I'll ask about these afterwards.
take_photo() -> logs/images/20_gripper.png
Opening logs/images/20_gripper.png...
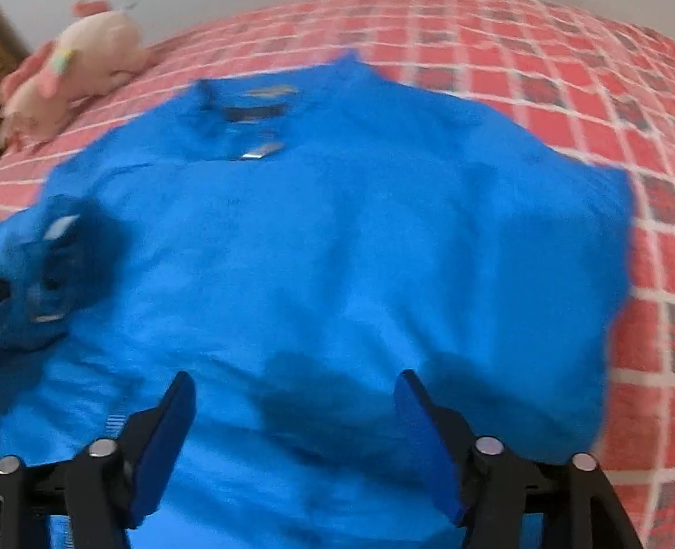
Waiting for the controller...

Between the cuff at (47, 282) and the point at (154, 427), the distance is 0.18 m.
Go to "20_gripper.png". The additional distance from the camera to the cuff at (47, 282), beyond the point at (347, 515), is 0.07 m.
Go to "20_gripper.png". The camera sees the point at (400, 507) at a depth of 0.11 m.
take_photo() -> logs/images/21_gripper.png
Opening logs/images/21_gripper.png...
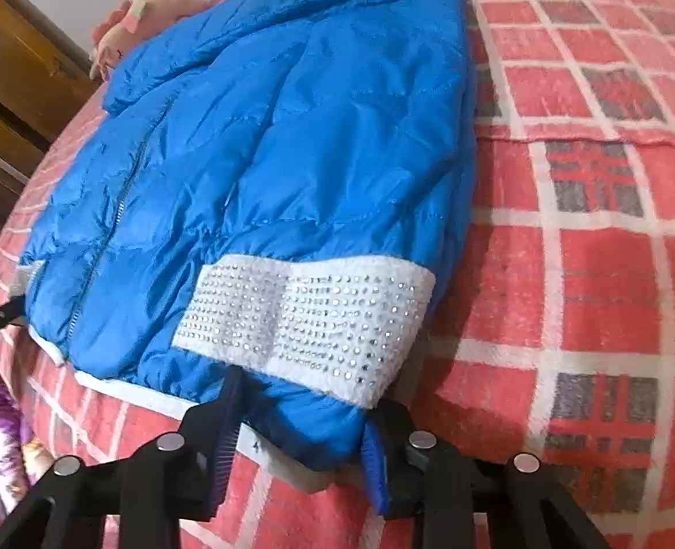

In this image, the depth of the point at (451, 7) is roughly 0.18 m.
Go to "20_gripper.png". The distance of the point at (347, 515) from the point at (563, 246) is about 0.14 m.
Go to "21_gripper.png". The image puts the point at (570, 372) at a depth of 0.10 m.
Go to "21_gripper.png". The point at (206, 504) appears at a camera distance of 0.06 m.
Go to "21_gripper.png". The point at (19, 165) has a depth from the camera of 2.49 m.
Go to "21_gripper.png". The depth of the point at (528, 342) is 0.11 m.
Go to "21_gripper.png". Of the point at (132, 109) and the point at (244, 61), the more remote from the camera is the point at (132, 109).
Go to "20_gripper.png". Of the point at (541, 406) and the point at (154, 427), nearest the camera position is the point at (154, 427).
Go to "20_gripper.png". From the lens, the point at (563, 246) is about 0.14 m away.
